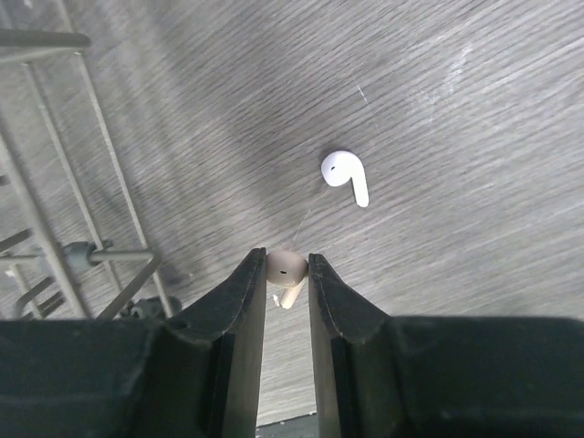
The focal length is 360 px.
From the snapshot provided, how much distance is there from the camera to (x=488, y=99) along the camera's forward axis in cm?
15.1

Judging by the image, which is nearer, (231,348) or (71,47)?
(231,348)

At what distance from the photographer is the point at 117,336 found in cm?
3.6

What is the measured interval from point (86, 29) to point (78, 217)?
105 millimetres

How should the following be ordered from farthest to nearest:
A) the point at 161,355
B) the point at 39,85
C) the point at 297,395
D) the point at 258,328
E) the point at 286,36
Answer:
the point at 297,395
the point at 39,85
the point at 286,36
the point at 258,328
the point at 161,355

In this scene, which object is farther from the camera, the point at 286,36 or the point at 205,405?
the point at 286,36

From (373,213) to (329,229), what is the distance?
0.024 m

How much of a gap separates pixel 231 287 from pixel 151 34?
12.8cm

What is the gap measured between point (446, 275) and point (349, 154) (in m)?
0.086

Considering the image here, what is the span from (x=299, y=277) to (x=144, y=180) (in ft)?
0.347

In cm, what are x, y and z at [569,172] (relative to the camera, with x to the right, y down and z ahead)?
(12.4, -2.1, 15.8)

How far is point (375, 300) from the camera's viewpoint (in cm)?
20.3

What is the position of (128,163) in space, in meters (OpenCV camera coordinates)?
(-0.089, -0.029, 0.191)

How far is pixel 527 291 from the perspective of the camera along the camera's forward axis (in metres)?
0.186

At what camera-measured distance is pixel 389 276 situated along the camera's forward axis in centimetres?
19.5

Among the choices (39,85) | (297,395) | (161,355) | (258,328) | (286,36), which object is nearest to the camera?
(161,355)

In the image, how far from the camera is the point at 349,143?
168 millimetres

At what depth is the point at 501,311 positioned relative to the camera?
0.636ft

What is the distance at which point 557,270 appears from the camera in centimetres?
17.9

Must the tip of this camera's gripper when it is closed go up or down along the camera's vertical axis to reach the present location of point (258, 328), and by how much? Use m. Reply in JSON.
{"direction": "down", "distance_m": 0.023}

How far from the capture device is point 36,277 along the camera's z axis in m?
0.239

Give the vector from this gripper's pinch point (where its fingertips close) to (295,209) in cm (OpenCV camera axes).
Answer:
(0.4, -2.3, 3.8)

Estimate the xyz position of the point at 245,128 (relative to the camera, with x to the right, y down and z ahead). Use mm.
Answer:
(-23, -44, 173)

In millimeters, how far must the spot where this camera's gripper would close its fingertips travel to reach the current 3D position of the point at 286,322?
85

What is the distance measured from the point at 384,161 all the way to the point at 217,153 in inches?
3.25

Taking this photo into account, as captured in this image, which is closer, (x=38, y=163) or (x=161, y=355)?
(x=161, y=355)

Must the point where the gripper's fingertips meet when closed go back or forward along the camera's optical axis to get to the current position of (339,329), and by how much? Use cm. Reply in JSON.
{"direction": "back", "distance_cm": 7.9}
